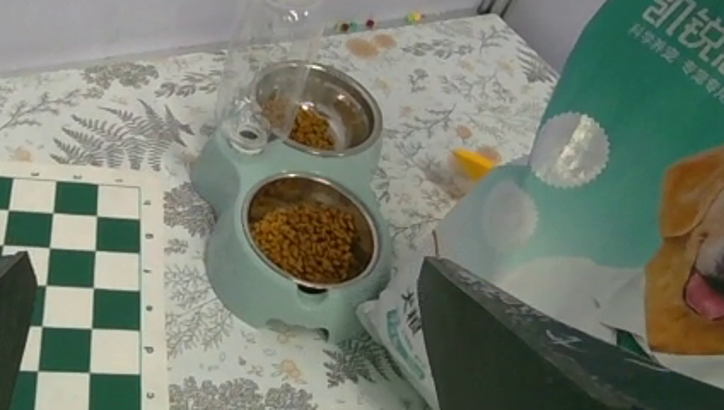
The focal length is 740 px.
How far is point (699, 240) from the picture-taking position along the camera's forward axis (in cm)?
41.4

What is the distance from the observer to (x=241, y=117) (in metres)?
0.637

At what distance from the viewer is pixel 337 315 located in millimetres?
587

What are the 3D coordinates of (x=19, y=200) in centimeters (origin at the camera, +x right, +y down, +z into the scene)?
(-29.2, -0.3, 58.8)

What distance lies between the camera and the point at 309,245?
63.2 centimetres

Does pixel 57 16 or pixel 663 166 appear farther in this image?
pixel 57 16

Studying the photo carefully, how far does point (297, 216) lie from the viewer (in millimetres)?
648

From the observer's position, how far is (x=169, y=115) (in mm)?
719

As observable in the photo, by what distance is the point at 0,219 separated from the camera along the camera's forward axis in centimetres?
57.0

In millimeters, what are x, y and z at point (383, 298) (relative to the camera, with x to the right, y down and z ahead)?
(13, 69, 560)

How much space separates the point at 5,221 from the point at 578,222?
43.5cm

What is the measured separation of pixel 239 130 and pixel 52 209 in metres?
0.177

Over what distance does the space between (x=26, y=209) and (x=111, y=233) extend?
0.247 ft

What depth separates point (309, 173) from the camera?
654 millimetres

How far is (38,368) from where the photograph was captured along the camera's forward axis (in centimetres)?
50.4

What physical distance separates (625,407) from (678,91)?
1.214ft

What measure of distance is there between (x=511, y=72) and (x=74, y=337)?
650 mm

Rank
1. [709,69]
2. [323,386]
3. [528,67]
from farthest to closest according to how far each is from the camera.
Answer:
[528,67] > [323,386] > [709,69]

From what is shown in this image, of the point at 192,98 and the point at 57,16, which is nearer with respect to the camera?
the point at 57,16

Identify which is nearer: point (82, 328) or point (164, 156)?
point (82, 328)

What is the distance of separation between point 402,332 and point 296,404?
0.105m

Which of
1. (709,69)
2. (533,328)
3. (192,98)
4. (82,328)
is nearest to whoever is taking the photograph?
(533,328)

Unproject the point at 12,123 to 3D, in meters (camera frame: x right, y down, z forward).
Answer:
(-0.327, -0.076, 0.642)
